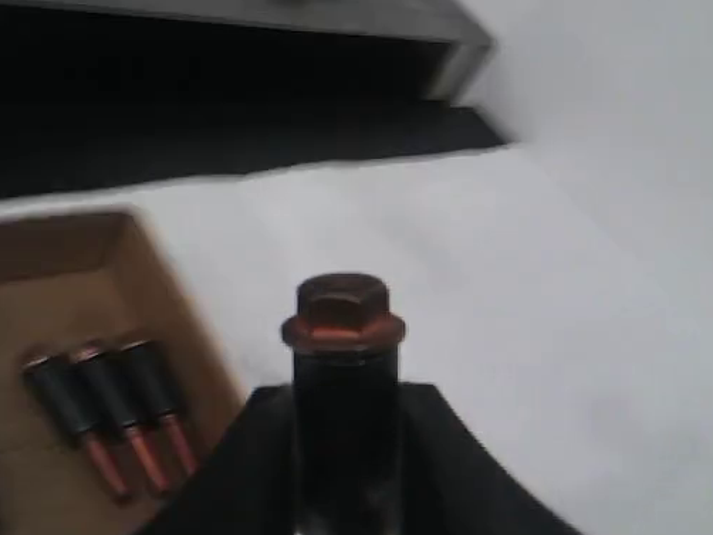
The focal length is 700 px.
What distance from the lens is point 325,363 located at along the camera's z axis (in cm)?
10.2

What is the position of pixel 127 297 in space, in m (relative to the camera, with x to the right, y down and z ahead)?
(-0.099, 0.013, 0.303)

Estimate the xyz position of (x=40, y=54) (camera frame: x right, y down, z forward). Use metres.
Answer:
(-0.165, -0.112, 0.362)

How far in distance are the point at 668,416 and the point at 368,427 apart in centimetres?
37.5

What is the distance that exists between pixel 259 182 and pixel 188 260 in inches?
2.77

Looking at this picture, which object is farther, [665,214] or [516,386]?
[665,214]

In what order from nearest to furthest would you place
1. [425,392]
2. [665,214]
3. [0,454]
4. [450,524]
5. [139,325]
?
[450,524] < [425,392] < [0,454] < [139,325] < [665,214]

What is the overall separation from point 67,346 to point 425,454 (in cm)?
22.5

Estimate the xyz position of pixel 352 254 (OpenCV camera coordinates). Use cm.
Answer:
(-0.2, -0.7, 38.2)

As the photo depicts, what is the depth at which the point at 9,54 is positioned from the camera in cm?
35.3

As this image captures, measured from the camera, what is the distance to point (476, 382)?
0.37 metres

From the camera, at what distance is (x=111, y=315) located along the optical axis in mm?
295

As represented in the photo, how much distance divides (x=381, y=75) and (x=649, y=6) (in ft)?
0.83

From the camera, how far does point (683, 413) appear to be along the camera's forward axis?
435mm

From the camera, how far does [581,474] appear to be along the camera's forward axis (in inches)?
14.62

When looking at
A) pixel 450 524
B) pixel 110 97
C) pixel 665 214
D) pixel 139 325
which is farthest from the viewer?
pixel 665 214

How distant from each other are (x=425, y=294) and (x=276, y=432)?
29.8 centimetres

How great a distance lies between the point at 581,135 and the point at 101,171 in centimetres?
38.5

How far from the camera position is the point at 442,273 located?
40.8 cm

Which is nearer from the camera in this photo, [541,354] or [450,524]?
[450,524]

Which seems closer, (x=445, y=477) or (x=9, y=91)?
(x=445, y=477)

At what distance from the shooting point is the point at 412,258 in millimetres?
402

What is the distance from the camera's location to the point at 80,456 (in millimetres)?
261
